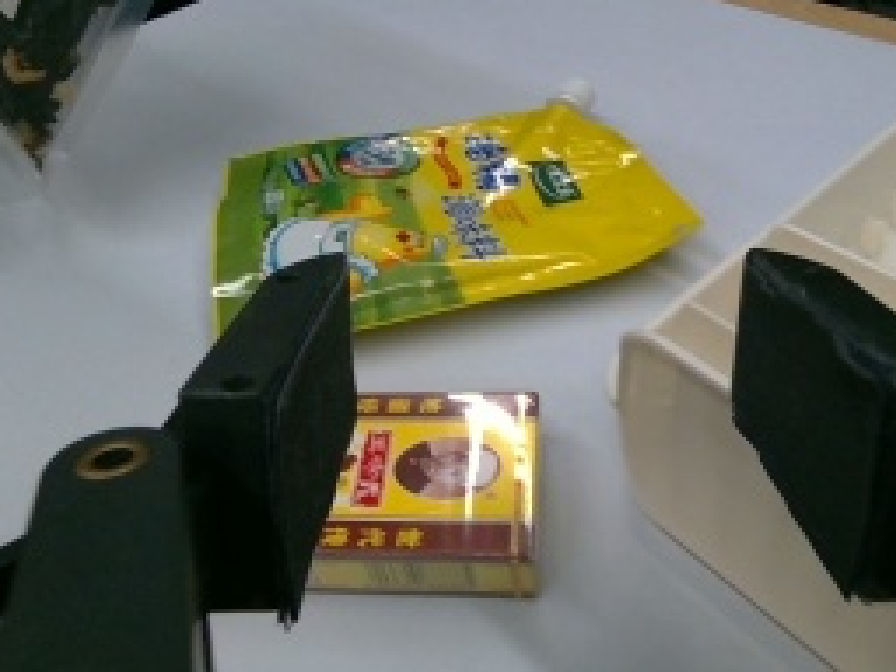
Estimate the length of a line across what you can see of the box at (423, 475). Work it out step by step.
Real size ≈ 6.1 cm
Opposite edges: (423, 393), (423, 589)
Apparent size = 589 - 393 = 196 px
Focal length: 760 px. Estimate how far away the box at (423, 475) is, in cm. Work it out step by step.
Distance from the camera = focal length * real size / apparent size = 760 * 6.1 / 196 = 23.7 cm
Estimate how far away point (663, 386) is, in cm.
17.9
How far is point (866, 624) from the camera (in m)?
0.170
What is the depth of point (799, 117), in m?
0.401
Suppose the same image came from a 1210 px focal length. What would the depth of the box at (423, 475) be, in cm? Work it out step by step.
Distance from the camera = focal length * real size / apparent size = 1210 * 6.1 / 196 = 37.7 cm
